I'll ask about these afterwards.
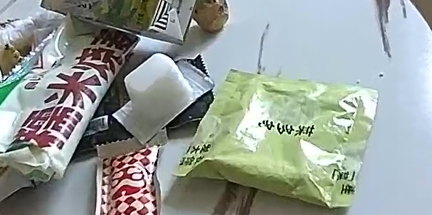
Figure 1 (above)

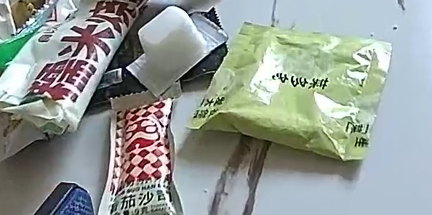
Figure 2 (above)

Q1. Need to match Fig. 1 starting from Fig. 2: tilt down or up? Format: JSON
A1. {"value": "up"}

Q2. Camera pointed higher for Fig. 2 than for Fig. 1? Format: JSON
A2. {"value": "no"}

